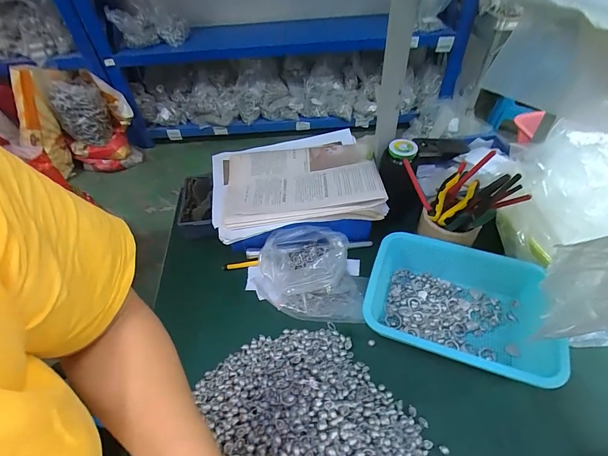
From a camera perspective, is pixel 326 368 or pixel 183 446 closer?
pixel 183 446

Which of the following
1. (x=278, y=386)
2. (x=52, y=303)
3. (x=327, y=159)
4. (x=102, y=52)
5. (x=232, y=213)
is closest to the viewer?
(x=52, y=303)

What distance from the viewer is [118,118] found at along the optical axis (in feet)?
7.612

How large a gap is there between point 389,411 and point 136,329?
1.135 feet

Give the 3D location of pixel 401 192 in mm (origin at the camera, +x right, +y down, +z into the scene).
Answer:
(183, -66, 630)

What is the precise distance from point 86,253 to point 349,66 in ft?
6.306

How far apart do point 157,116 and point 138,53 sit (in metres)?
0.415

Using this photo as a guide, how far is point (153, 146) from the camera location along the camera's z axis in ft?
8.263

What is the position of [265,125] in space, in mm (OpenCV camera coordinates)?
(-262, -706, 2310)

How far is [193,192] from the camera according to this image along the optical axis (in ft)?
2.317

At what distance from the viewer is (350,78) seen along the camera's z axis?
1.944 m

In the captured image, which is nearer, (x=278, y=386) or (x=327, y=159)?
(x=278, y=386)

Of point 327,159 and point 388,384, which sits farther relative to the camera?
point 327,159

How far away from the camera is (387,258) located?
0.589 meters

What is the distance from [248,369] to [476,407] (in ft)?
1.063

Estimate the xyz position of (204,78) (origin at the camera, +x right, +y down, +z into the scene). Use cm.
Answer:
(-72.0, -108.5, 244.3)

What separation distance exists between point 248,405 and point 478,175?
0.563 metres

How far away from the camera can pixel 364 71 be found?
1880 mm

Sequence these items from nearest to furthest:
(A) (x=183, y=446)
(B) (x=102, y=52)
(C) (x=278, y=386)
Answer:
(A) (x=183, y=446) → (C) (x=278, y=386) → (B) (x=102, y=52)

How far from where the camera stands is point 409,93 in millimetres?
1877

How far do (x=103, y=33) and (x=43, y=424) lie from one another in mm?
2842

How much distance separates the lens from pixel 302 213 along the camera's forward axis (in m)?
0.569

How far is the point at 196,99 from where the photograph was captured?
2524 millimetres
